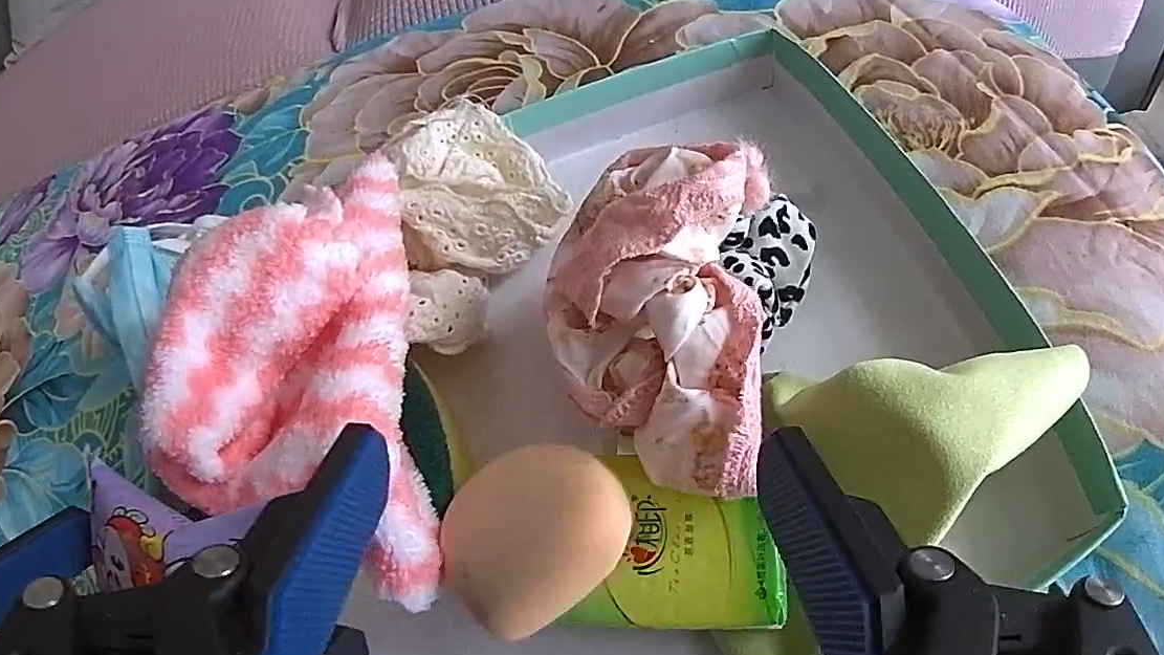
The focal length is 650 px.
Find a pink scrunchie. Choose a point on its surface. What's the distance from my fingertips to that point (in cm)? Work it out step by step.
Where the fingertips would meet: pixel (572, 440), depth: about 12.9 cm
Pink scrunchie: pixel (651, 324), depth: about 14.9 cm
Forward = object depth - fingertip depth = 14.9 - 12.9 = 2.0 cm
Right of the fingertips: about 1.8 cm
Down from the fingertips: about -2.2 cm
Distance = sqrt(forward^2 + right^2 + down^2) = sqrt(2.0^2 + 1.8^2 + (-2.2)^2) = 3.5 cm
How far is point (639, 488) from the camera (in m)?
0.16
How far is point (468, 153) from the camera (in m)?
0.24
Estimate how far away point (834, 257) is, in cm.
21.6
